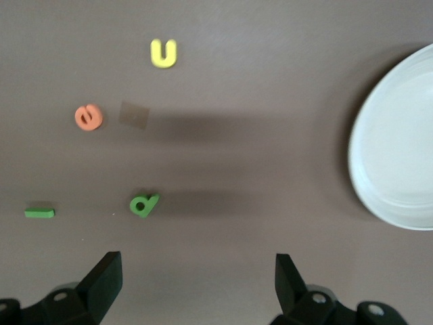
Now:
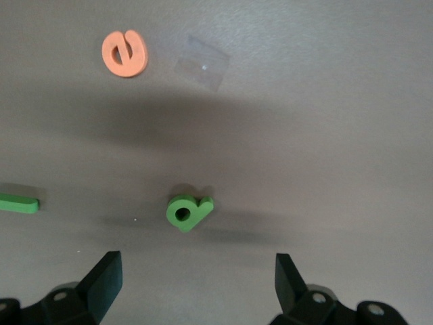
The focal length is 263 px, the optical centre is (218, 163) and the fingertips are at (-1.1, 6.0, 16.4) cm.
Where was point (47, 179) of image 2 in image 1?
[56, 195]
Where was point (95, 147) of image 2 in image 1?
[81, 172]
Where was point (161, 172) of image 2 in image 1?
[123, 182]
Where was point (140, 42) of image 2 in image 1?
[95, 110]
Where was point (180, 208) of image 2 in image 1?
[137, 202]
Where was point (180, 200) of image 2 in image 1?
[136, 197]
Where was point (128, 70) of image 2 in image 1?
[91, 126]
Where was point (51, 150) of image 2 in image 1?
[55, 178]
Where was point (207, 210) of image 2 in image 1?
[154, 202]
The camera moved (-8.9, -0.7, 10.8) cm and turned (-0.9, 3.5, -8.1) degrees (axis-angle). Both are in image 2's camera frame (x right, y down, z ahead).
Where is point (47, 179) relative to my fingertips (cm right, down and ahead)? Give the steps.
In image 1: (56, 195)
Lens distortion: small
Without the rotation = (56, 195) rotated by (0.9, -3.5, 8.1) degrees = (30, 167)
Parallax in x = 30 - 47 = -17 px
Pixels from centre = 30 - 218 = -188 px
Depth = (focal length × move right - pixels from centre × move ahead) / parallax = (263 × (-8.9) - (-188) × 10.8) / (-17) = (-2340.7 - (-2030.4)) / (-17) = -310.3 / (-17) = 18.3 cm
Right of the camera ≈ -12.1 cm
Down from the camera ≈ 1.1 cm
Offset = (right, down, depth) - fingertips = (-12.1, 1.1, 18.3) - (-1.1, 6.0, 16.4) = (-11.0, -4.9, 1.9) cm
Between the fingers? no
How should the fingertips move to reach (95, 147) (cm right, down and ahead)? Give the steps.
In image 1: (81, 172)
Lens distortion: small
Without the rotation = (81, 172) rotated by (0.9, -3.5, 8.1) degrees = (60, 147)
Parallax in x = 60 - 95 = -35 px
Pixels from centre = 60 - 218 = -158 px
Depth = (focal length × move right - pixels from centre × move ahead) / parallax = (263 × (-8.9) - (-158) × 10.8) / (-35) = (-2340.7 - (-1706.4)) / (-35) = -634.3 / (-35) = 18.1 cm
Right of the camera = (x - centre x) × depth / focal length = (95 - 218) × 18.1 / 263 = -8.5 cm
Down from the camera = (y - centre y) × depth / focal length = (147 - 163) × 18.1 / 263 = -1.1 cm
Offset = (right, down, depth) - fingertips = (-8.5, -1.1, 18.1) - (-1.1, 6.0, 16.4) = (-7.4, -7.1, 1.7) cm
Between the fingers? no
